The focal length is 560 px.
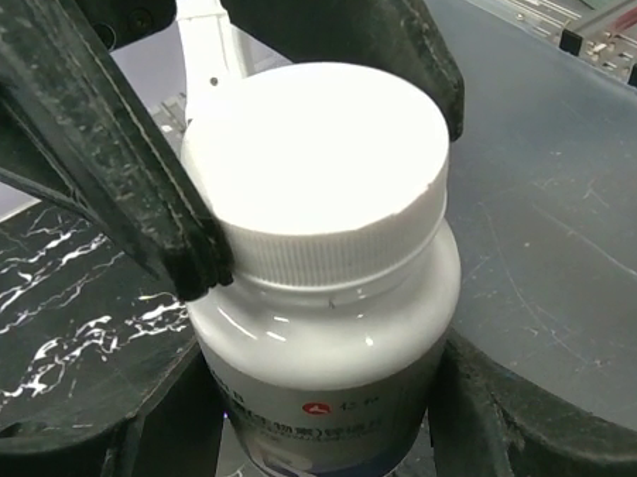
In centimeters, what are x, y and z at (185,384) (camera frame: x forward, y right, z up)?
(10.3, -2.5, -2.7)

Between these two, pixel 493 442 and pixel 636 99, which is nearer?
pixel 493 442

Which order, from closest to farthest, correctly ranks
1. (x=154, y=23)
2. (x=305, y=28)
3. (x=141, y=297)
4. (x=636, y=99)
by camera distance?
(x=305, y=28)
(x=154, y=23)
(x=141, y=297)
(x=636, y=99)

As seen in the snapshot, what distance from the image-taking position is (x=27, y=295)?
1.906 feet

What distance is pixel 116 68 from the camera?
2.70 inches

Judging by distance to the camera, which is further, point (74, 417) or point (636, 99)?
point (636, 99)

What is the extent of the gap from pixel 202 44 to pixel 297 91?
15.37 inches

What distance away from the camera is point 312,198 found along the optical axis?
7.2cm

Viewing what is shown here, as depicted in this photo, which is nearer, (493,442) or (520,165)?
(493,442)

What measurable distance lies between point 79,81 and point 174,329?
483mm

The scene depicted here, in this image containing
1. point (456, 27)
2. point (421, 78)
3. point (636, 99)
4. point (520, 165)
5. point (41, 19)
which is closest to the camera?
point (41, 19)

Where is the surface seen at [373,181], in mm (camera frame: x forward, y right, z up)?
(73, 7, 7)

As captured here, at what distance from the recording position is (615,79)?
660mm

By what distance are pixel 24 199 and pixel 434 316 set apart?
723 millimetres

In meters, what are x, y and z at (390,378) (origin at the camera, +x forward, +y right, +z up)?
(0.088, 0.012, -0.023)

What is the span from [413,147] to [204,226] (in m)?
0.030

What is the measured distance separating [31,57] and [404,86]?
5.1 centimetres

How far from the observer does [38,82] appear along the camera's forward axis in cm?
6.5

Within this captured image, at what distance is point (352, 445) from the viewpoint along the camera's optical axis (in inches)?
4.04

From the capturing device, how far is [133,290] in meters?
0.564

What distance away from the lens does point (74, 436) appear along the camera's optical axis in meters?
0.071

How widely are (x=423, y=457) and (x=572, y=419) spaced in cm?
36.7

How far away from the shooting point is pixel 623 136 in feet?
1.963
